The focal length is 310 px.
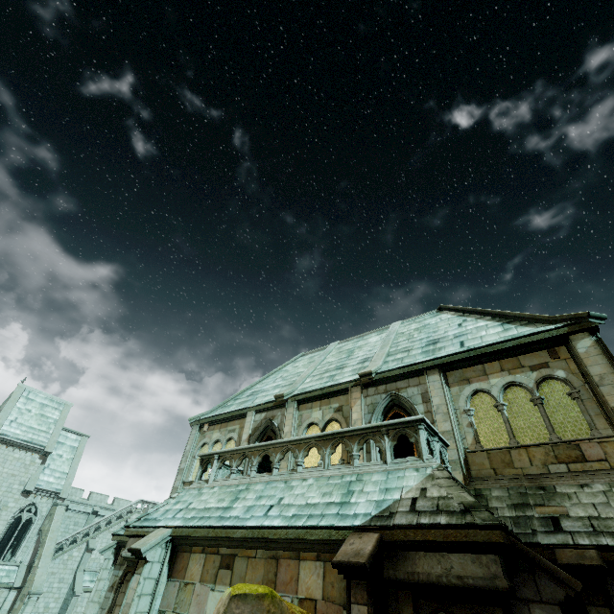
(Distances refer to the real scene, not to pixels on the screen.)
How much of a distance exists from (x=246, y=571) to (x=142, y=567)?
11.1 feet

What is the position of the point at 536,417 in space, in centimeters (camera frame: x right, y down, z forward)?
(1393, 672, 1861)

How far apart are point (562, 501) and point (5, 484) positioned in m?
40.7

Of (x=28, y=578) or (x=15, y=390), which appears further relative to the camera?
(x=15, y=390)

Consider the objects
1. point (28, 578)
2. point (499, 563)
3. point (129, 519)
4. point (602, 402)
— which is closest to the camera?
point (499, 563)

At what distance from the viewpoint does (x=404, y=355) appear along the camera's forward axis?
13422 millimetres

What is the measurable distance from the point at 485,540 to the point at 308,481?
4783mm

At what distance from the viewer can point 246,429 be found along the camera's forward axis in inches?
592

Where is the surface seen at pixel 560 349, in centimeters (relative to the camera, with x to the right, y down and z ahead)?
(774, 130, 937)

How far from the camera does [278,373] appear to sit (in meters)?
20.4

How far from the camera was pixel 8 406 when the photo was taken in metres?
30.0

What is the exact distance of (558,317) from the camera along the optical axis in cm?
989

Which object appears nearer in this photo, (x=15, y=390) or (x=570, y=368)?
(x=570, y=368)

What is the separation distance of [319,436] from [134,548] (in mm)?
6070

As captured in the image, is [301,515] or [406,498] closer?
[406,498]

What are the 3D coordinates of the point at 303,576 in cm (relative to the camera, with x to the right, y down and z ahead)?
(-7, 597, 681)

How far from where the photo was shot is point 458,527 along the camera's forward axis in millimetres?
5465

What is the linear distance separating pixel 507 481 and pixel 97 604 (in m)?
16.6

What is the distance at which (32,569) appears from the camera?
997 inches

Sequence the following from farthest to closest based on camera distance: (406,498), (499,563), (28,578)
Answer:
(28,578)
(406,498)
(499,563)

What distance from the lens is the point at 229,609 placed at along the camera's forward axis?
486 cm

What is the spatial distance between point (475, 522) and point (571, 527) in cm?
293

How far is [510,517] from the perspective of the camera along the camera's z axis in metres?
7.20
